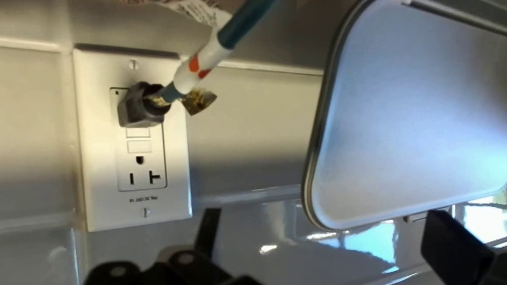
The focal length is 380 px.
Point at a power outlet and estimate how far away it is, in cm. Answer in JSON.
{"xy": [135, 157], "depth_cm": 24.5}
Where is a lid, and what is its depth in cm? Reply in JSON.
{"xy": [440, 78], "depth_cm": 19.7}
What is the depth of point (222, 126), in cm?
28.5
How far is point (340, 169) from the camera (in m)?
0.177
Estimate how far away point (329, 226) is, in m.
0.185
